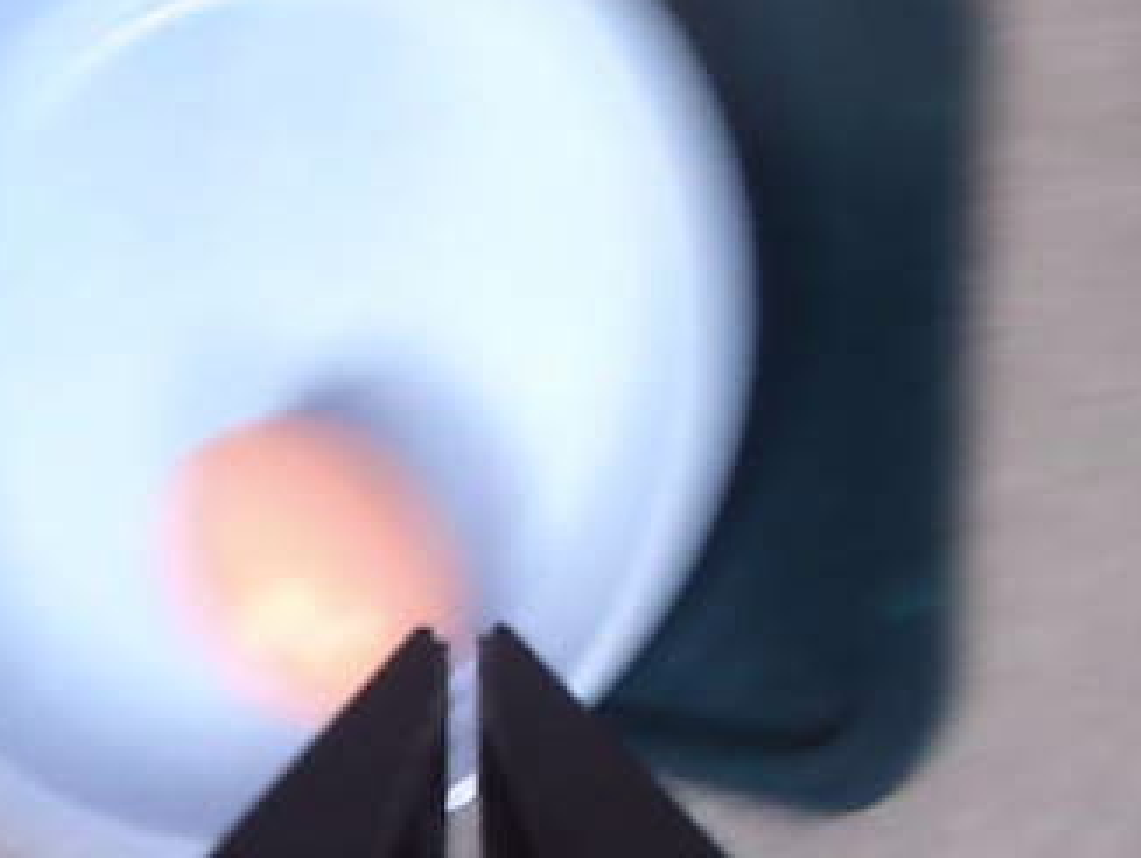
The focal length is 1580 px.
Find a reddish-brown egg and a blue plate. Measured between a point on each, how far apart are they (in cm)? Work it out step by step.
Reddish-brown egg: at (302, 558), depth: about 28.0 cm
Blue plate: at (113, 264), depth: about 33.5 cm
Gap in the image plane: about 7.0 cm
Depth gap = 33.5 - 28.0 = 5.5 cm
Total distance = sqrt(gap in the image plane^2 + depth gap^2) = sqrt(7.0^2 + 5.5^2) = 8.9 cm
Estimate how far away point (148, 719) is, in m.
0.31
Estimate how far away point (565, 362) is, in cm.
29.5
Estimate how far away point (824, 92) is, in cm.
29.0
